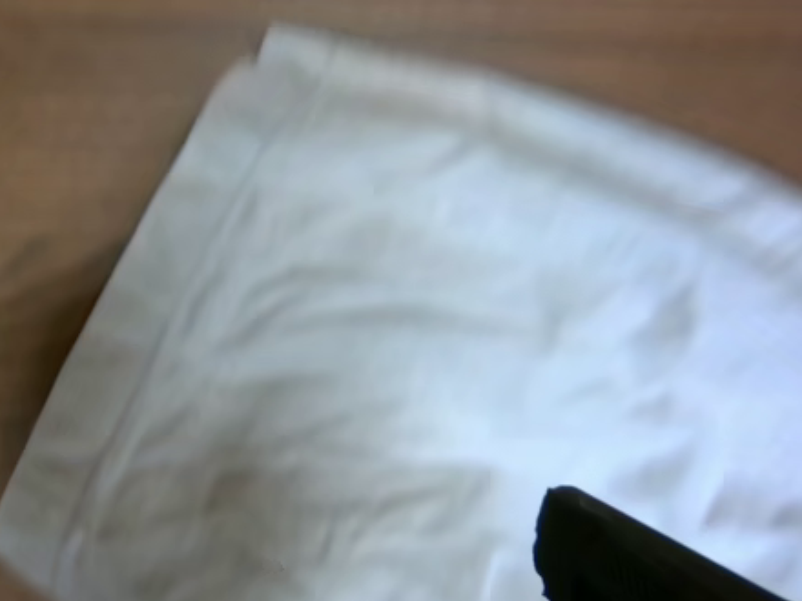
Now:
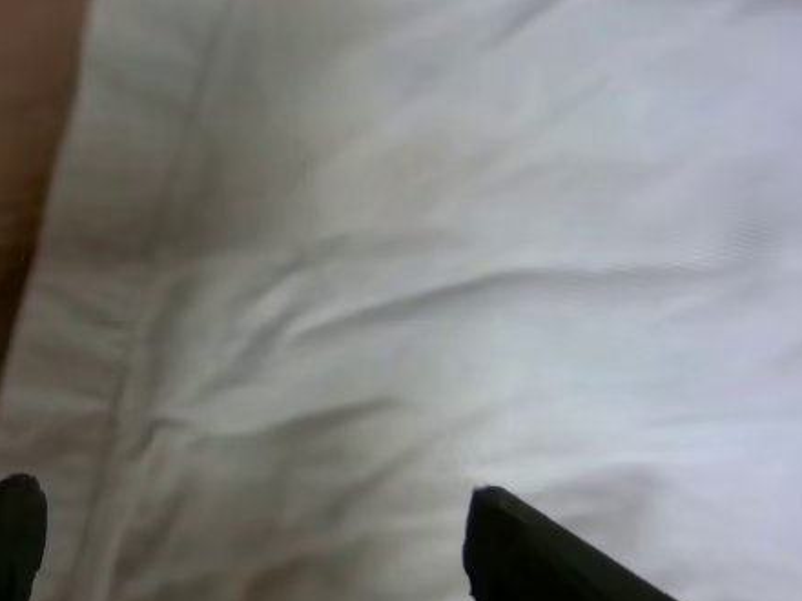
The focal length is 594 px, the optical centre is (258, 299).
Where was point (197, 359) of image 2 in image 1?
[215, 326]
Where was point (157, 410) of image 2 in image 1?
[184, 352]
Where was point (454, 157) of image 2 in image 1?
[394, 232]
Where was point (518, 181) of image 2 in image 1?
[431, 254]
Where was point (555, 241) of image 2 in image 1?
[448, 295]
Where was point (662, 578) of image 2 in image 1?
[495, 541]
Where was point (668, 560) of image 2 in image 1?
[500, 528]
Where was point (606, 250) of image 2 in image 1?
[479, 307]
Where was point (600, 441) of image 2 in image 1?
[463, 433]
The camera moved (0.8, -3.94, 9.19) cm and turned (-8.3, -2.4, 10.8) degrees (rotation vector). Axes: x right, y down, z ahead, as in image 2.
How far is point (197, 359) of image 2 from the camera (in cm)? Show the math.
Match in image 1: (215, 326)
Lens distortion: small
Corrected for the turn = (215, 326) rotated by (8.3, 2.4, -10.8) degrees = (237, 246)
Shift in y = 246 − 359 = -113 px
Pixels from centre = 246 − 299 = -53 px
Depth = (focal length × move down − pixels from centre × move ahead) / shift = (594 × (-3.94) − (-53) × 9.19) / (-113) = (-2340.36 − (-487.07)) / (-113) = -1853.29 / (-113) = 16.4 cm
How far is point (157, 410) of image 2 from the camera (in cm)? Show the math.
Match in image 1: (184, 352)
Lens distortion: small
Corrected for the turn = (184, 352) rotated by (8.3, 2.4, -10.8) degrees = (212, 277)
Shift in y = 277 − 410 = -133 px
Pixels from centre = 277 − 299 = -22 px
Depth = (focal length × move down − pixels from centre × move ahead) / shift = (594 × (-3.94) − (-22) × 9.19) / (-133) = (-2340.36 − (-202.18)) / (-133) = -2138.18 / (-133) = 16.1 cm
